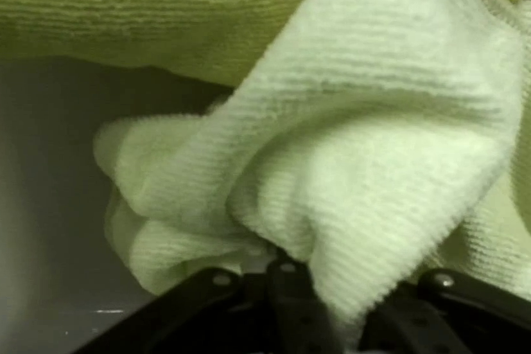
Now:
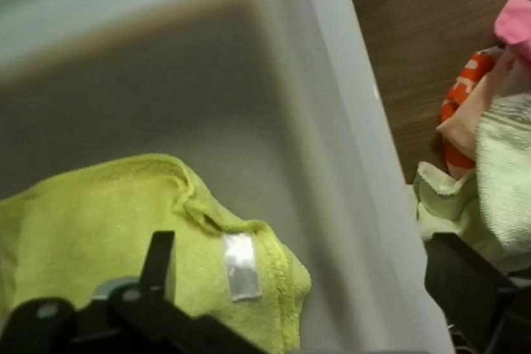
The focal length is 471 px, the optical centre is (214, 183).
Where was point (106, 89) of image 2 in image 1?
out of view
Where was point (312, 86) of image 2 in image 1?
out of view
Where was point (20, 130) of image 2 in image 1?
out of view
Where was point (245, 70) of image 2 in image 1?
out of view
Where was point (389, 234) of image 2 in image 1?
moved
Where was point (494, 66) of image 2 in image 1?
out of view
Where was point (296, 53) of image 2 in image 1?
out of view
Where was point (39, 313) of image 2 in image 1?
on the gripper
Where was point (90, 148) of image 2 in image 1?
out of view
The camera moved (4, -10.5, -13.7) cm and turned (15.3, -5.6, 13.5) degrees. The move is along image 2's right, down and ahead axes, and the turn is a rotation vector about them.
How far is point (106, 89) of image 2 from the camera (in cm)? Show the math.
Match in image 1: out of view, so can't triangulate
Depth by eye ≈ 28.0 cm
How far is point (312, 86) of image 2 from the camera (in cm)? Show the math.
Match in image 1: out of view, so can't triangulate
Depth by eye ≈ 26.6 cm
